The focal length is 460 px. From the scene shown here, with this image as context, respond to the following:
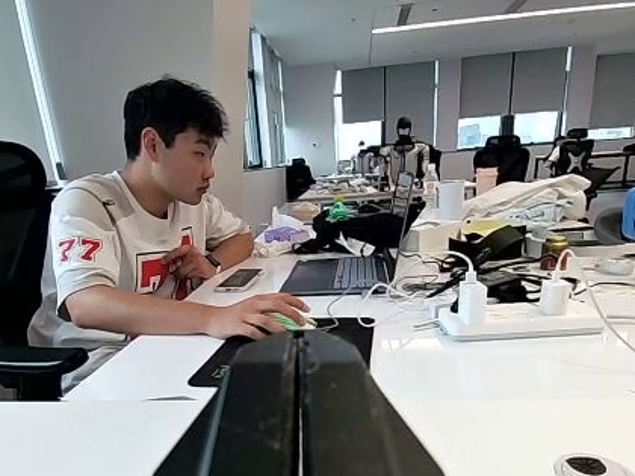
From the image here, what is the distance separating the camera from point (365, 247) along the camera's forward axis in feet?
4.48

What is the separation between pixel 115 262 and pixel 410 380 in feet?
2.24

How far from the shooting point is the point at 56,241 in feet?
3.07

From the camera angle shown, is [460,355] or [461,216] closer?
[460,355]

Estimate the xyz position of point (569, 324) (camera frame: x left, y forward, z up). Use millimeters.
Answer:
(-367, 677, -128)

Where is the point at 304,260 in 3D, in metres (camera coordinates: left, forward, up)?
(0.036, 1.293, -0.066)

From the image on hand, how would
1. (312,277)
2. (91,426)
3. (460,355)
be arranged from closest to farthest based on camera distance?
(91,426)
(460,355)
(312,277)

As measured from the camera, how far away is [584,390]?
1.689 ft

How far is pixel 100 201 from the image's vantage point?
1015 mm

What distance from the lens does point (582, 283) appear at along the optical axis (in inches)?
36.43

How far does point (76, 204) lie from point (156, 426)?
0.66 m

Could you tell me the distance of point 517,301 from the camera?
31.15 inches

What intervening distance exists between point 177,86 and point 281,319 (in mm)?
620

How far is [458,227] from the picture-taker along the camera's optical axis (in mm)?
1440

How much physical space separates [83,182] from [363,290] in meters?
0.67

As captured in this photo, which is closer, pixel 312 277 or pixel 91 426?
pixel 91 426

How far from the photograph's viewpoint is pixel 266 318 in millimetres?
732

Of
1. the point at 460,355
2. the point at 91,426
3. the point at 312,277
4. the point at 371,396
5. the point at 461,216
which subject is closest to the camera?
the point at 371,396

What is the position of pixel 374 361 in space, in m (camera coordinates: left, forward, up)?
(-0.080, 0.628, -0.174)

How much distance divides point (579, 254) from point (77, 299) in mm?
1137

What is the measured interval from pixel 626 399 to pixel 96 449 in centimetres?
56.8

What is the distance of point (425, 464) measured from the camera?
5.9cm

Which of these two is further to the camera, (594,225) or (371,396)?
(594,225)
